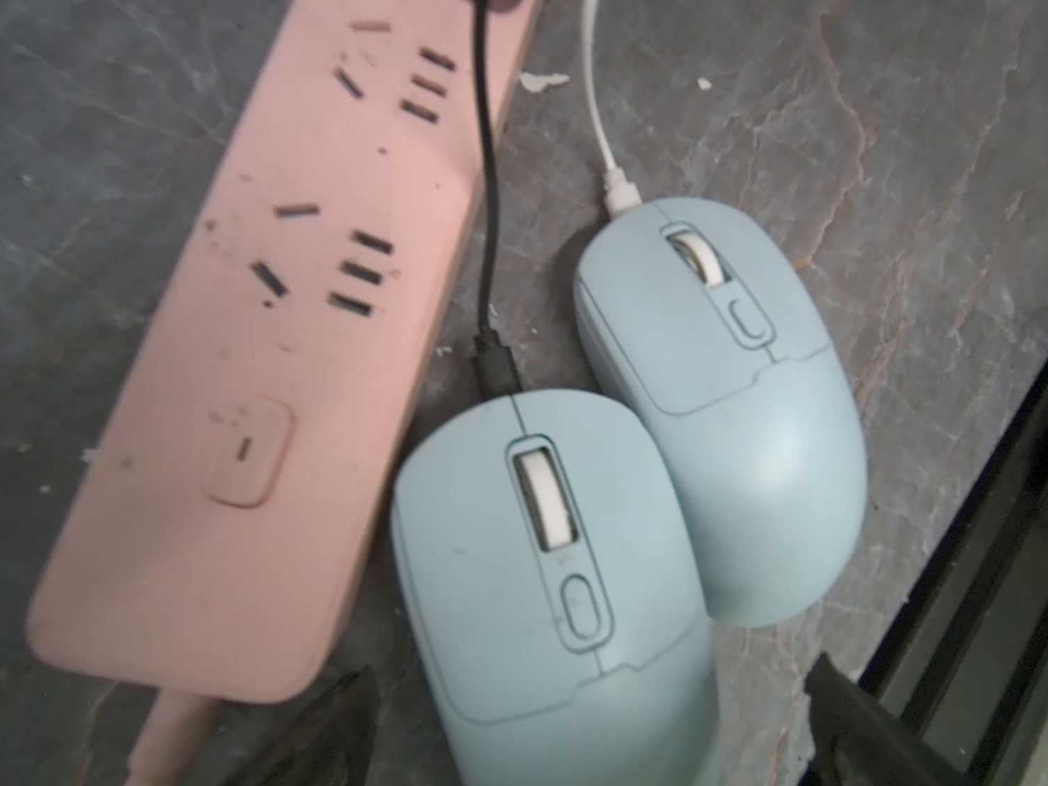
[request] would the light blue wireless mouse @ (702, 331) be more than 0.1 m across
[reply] No
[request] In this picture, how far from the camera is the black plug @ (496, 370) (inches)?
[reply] 4.4 in
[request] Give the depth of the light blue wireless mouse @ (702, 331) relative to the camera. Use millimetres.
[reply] 109 mm
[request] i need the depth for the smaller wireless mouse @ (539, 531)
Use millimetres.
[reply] 89 mm
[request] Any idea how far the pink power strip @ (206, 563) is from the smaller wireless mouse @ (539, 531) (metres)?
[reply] 0.057 m
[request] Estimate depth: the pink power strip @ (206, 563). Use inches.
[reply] 3.2 in
